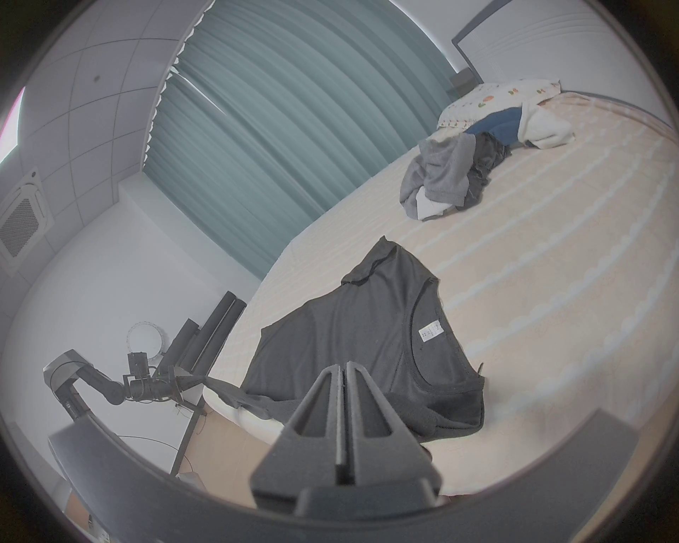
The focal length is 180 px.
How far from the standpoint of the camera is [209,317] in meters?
2.027

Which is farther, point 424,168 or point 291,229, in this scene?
point 291,229

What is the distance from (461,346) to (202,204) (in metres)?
2.819

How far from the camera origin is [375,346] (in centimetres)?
27.4

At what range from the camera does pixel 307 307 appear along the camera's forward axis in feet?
1.715

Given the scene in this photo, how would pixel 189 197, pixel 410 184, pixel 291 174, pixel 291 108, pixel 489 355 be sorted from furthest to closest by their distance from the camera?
pixel 189 197
pixel 291 174
pixel 291 108
pixel 410 184
pixel 489 355

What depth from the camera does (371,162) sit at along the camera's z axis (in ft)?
4.580

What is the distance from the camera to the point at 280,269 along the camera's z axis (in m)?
1.283

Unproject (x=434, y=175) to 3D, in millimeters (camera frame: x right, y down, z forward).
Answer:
(208, -209, 343)

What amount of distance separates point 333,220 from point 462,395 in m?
1.112

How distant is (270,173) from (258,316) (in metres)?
1.424

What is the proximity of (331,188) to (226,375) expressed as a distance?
161.2cm

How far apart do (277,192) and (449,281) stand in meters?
1.872

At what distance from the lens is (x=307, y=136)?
4.358 ft

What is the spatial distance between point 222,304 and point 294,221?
1498mm

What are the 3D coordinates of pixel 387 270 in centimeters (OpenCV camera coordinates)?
(10.1, -0.3, 37.5)

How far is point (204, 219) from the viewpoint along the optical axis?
2141mm

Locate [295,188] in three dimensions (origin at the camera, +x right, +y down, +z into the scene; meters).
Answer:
(-0.428, -0.815, 1.676)

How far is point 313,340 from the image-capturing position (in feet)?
1.309

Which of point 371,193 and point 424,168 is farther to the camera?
point 371,193

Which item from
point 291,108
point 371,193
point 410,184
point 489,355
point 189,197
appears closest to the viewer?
point 489,355

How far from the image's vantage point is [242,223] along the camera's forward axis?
209.3 cm

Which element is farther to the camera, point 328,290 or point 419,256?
point 328,290
